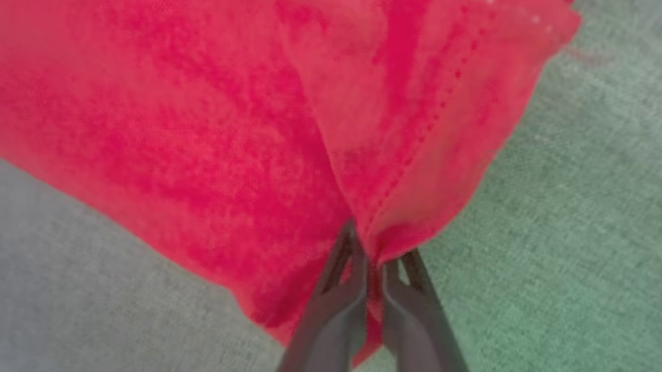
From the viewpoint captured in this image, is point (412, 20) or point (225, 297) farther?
point (225, 297)

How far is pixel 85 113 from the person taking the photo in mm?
110

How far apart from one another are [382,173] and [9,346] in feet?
0.451

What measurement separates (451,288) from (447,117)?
43 mm

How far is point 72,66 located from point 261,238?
0.064m

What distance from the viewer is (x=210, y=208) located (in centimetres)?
10.7

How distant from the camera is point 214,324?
4.78 inches

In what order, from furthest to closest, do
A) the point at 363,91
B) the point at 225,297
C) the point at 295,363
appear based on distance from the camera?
the point at 225,297 → the point at 363,91 → the point at 295,363

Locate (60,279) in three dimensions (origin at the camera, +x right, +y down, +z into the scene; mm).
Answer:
(-79, 27, 130)

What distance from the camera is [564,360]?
0.098 meters

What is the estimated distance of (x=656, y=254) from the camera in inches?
3.45

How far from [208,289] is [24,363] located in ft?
0.246

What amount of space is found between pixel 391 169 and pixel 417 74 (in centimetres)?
2.0

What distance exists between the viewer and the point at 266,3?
0.089m

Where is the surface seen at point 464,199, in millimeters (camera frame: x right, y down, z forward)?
(30, 3, 91)

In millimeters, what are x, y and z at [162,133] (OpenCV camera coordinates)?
(-41, -13, 105)

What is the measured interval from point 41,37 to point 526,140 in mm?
119

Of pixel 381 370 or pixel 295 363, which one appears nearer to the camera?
pixel 295 363

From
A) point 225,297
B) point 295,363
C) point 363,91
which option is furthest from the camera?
point 225,297

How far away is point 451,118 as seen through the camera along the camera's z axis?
0.267ft

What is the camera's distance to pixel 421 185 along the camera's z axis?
0.284ft

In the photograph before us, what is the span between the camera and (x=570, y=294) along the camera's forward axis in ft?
0.309
